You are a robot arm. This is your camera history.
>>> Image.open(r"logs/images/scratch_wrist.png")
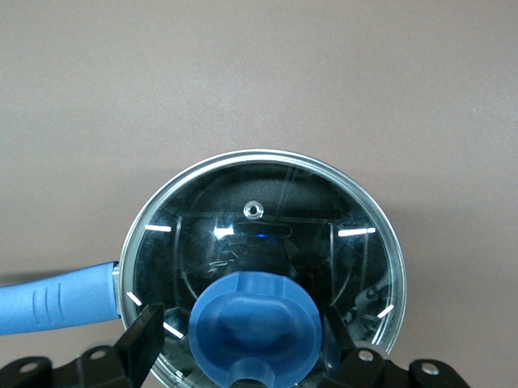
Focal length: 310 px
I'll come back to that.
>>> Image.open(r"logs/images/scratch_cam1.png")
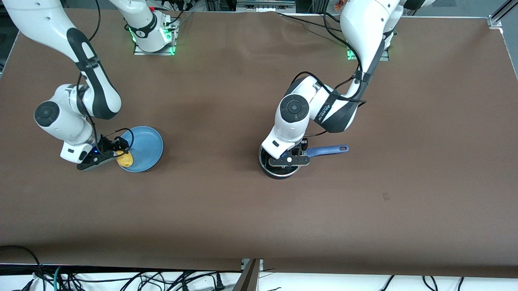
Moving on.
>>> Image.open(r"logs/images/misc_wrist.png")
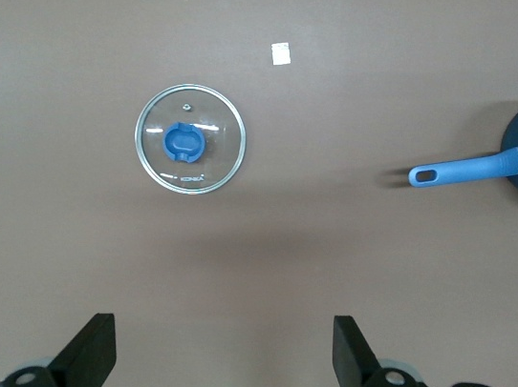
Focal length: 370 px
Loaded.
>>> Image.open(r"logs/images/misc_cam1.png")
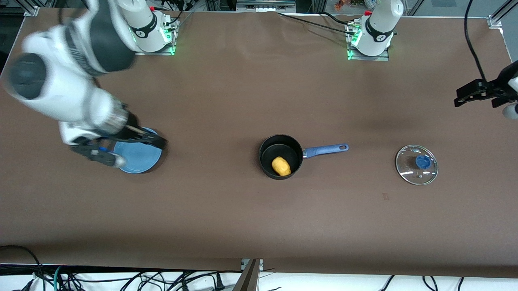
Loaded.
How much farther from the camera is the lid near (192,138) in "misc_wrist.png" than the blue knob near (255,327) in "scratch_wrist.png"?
41 centimeters
